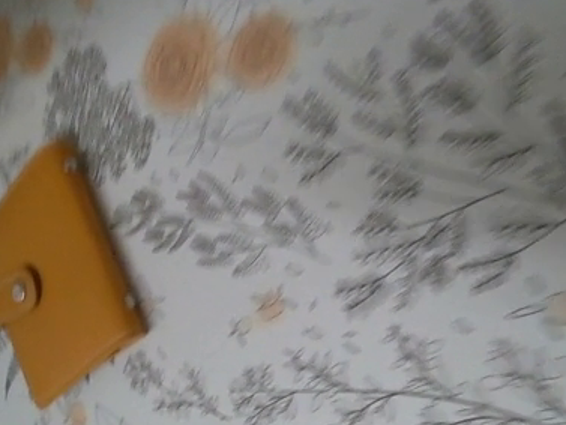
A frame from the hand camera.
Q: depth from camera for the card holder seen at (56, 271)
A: Approximately 26.1 cm.
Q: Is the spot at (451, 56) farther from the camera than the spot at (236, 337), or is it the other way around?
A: The spot at (236, 337).
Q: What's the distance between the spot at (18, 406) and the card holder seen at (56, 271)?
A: Approximately 8.5 cm.
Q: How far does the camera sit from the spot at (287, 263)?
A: Approximately 21.4 cm.
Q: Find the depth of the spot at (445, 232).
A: Approximately 18.5 cm.
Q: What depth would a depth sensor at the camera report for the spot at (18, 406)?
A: Approximately 28.9 cm.
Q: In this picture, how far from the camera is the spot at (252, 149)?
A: Approximately 22.6 cm.
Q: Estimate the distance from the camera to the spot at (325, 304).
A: Approximately 20.4 cm.
